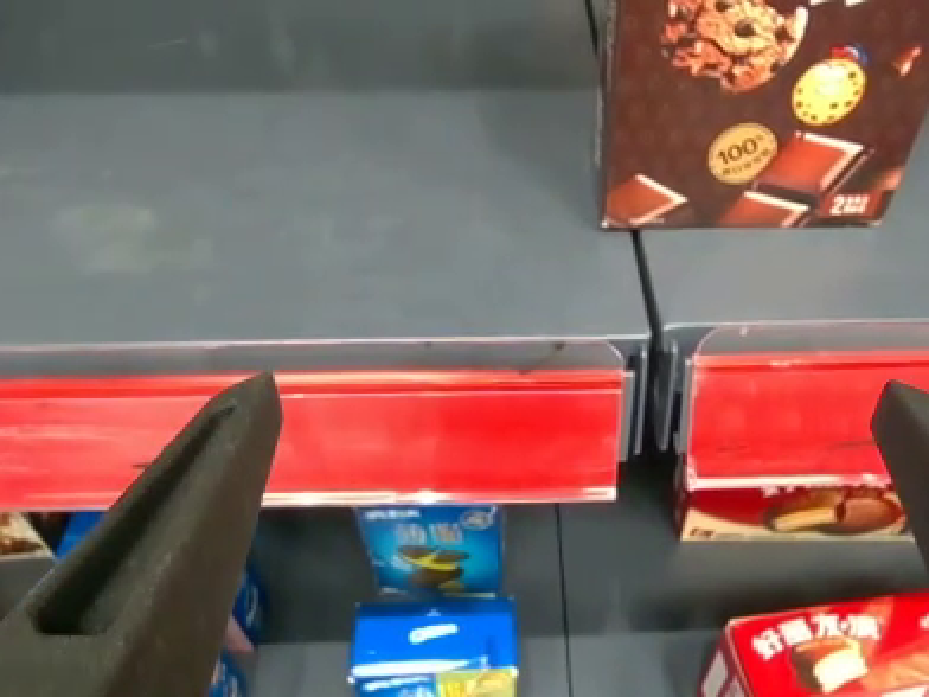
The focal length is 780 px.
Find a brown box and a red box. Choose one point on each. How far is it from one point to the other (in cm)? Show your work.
Brown box: pixel (771, 93), depth ≈ 21.1 cm
Red box: pixel (833, 676), depth ≈ 47.8 cm
Offset across the image ≈ 27.5 cm
Depth offset = 47.8 − 21.1 = 26.7 cm
Total distance = √(offset across the image² + depth offset²) = √(27.5² + 26.7²) = 38.3 cm
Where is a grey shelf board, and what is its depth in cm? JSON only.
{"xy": [176, 178], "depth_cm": 26.4}
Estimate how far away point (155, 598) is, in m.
0.081
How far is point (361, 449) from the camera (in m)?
0.231
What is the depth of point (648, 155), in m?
0.224
